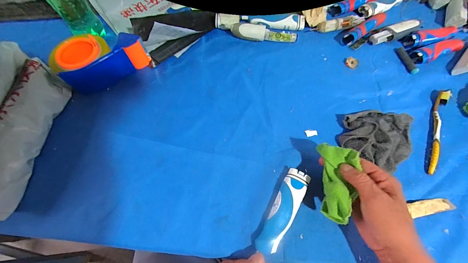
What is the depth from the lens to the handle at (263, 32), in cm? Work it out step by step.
Edges: (229, 29), (297, 38)
True size across the line of sight ≈ 15.1 cm
Apparent size = sqrt((297 - 229)^2 + (38 - 29)^2) = 69 px
Focal length ≈ 200 px
Distance from the camera = focal length * true size / apparent size = 200 * 15.1 / 69 = 43.8 cm
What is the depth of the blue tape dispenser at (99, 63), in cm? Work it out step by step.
Edges: (48, 63), (150, 63)
True size across the line of sight ≈ 20.2 cm
Apparent size = 150 - 48 = 102 px
Distance from the camera = focal length * true size / apparent size = 200 * 20.2 / 102 = 39.6 cm
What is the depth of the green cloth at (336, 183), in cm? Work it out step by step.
Edges: (337, 146), (343, 225)
True size across the line of sight ≈ 11.0 cm
Apparent size = sqrt((343 - 337)^2 + (225 - 146)^2) = 79 px
Distance from the camera = focal length * true size / apparent size = 200 * 11.0 / 79 = 27.8 cm
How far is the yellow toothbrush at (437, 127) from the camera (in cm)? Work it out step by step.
Edges: (444, 90), (428, 174)
True size across the line of sight ≈ 15.4 cm
Apparent size = sqrt((444 - 428)^2 + (174 - 90)^2) = 86 px
Distance from the camera = focal length * true size / apparent size = 200 * 15.4 / 86 = 35.8 cm
